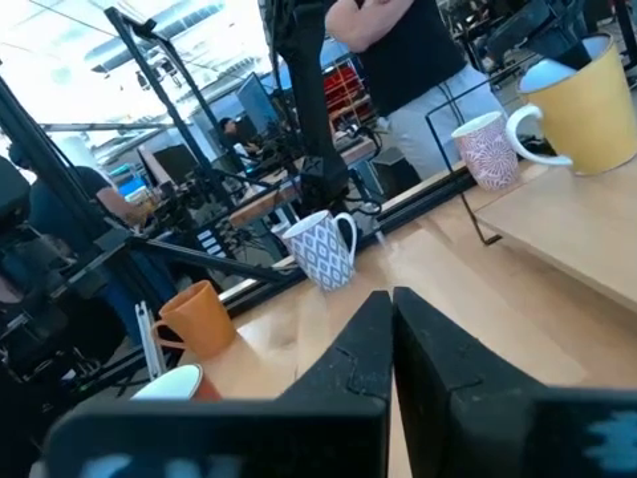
Input: In this picture, how far from the camera is the point at (313,49) (m)? Answer in JSON.
Output: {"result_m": 0.624}
Input: Please determine how far apart the point at (308,221) and the point at (313,49) are. In m, please. Answer in JSON.
Output: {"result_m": 0.252}
Input: Compute the depth of the point at (308,221) in camera coordinates. In m, please. Answer in JSON.
Output: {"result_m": 0.689}
Input: The point at (82,210) is how far from the point at (90,145) (m)? Answer in JSON.
Output: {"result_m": 4.659}
Input: For this image, determine the depth of the point at (82,210). In m, please. Answer in JSON.
Output: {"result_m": 0.730}
Input: How far is the point at (206,68) beyond the point at (500,128) as seen from the camera (m)? Answer in JSON.
Output: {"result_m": 4.186}
Input: does the point at (90,145) sit further than 10 metres away from the lens
Answer in JSON.
Output: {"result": false}
